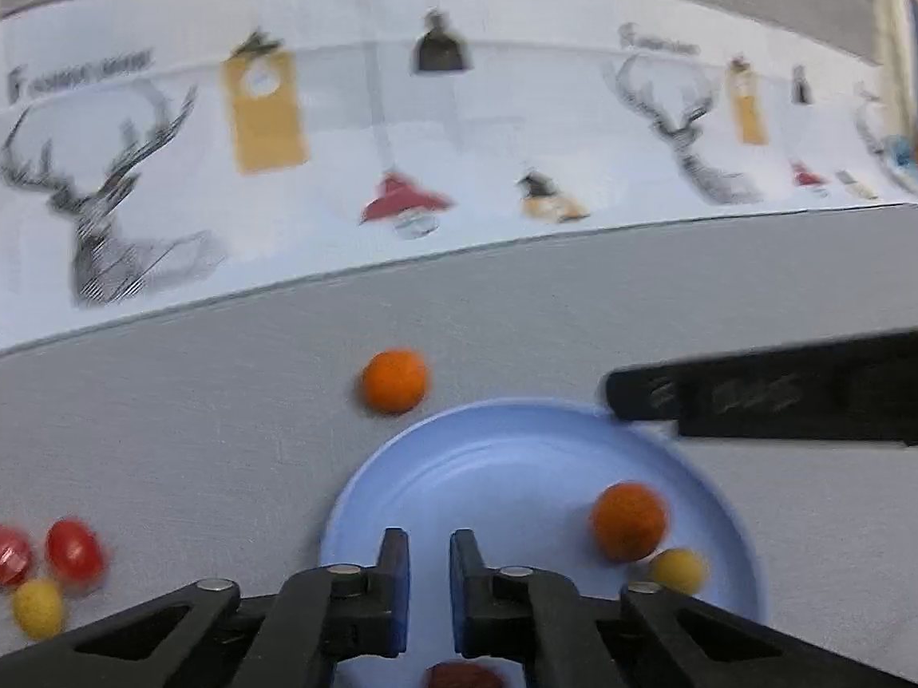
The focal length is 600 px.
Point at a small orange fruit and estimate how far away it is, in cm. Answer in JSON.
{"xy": [393, 379], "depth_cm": 32.5}
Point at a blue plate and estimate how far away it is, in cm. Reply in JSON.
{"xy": [518, 472], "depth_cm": 30.0}
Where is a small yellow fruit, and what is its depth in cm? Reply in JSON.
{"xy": [39, 602], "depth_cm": 20.5}
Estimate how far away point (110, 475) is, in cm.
28.2
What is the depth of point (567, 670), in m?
0.071
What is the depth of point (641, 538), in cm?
25.4
